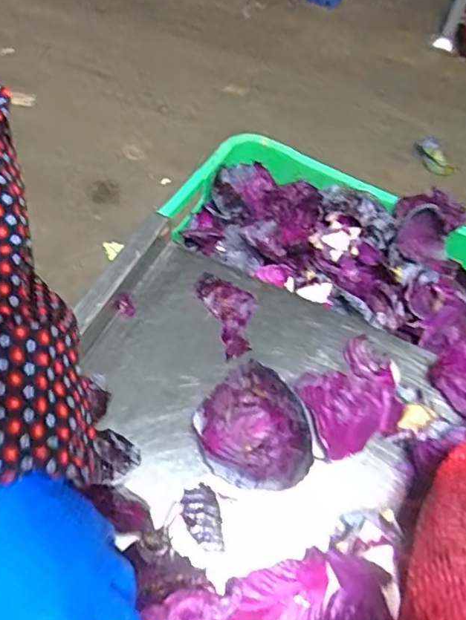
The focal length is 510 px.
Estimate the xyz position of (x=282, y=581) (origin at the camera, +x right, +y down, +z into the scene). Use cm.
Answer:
(3.6, 19.7, 37.2)

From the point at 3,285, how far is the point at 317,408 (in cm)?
29.2

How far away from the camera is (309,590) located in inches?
14.46

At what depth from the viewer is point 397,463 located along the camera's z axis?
43.8cm

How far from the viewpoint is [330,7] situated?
2.182 metres

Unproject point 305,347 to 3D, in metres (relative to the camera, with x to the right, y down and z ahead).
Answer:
(0.069, 0.036, 0.493)

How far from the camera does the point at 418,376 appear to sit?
19.08 inches

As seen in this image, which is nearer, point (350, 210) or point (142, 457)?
point (142, 457)

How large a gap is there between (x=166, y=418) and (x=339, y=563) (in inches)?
6.94

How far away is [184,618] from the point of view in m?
0.333

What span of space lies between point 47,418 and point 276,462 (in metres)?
0.243

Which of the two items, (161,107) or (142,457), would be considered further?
(161,107)

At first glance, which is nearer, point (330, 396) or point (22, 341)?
point (22, 341)

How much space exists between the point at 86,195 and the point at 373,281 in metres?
1.140

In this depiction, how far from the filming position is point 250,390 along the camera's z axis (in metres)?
0.444

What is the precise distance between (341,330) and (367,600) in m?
0.232

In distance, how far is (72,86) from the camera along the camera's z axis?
204.6cm

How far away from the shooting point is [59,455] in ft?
0.729

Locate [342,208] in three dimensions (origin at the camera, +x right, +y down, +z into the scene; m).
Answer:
(0.175, -0.164, 0.818)

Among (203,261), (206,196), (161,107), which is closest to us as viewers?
(203,261)

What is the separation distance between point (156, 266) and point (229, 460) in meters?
0.218

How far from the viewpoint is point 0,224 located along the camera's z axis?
263 mm

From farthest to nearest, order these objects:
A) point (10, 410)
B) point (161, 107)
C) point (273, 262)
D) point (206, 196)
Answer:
point (161, 107) → point (206, 196) → point (273, 262) → point (10, 410)
